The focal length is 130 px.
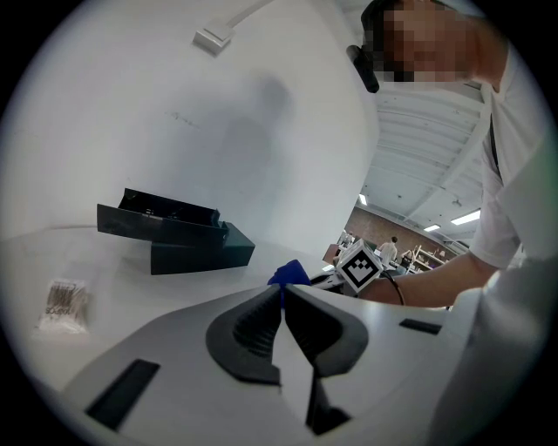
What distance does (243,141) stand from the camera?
1.271 ft

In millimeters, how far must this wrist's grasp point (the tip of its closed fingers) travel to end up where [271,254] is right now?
406

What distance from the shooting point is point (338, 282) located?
0.236 m

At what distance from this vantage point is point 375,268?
0.201 metres

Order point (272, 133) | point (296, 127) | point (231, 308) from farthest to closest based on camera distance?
point (296, 127) > point (272, 133) > point (231, 308)

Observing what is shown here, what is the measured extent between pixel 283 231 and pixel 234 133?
1.745ft

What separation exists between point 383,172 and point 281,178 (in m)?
3.230

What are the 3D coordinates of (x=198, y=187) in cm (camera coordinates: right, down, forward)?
(-24.1, -10.2, 35.3)

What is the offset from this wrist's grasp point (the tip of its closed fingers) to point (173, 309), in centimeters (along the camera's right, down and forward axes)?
(-17.4, 8.7, 4.3)

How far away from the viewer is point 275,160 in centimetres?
50.9

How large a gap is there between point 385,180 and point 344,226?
7.901 feet

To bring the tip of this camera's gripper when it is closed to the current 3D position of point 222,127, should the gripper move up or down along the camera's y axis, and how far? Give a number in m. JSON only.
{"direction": "up", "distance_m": 0.332}

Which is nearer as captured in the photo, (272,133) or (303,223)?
(272,133)

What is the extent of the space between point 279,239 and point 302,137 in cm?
54.8

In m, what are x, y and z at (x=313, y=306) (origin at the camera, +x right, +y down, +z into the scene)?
(0.021, 0.051, 0.070)

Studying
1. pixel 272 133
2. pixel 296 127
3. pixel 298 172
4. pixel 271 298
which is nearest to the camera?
pixel 271 298

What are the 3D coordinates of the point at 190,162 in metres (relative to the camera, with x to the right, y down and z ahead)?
(-0.246, -0.165, 0.309)

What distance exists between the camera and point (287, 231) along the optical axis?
763mm

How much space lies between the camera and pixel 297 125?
502 mm

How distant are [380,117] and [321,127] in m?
1.637

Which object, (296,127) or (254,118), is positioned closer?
(254,118)

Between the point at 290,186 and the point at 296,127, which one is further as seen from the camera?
the point at 290,186

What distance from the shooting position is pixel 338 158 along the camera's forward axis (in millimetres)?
860

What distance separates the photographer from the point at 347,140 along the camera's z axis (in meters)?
0.854

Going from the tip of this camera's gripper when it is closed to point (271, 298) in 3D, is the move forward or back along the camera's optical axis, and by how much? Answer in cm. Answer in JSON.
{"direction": "back", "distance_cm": 2.3}

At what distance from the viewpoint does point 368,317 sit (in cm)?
5.0

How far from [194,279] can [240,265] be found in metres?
0.129
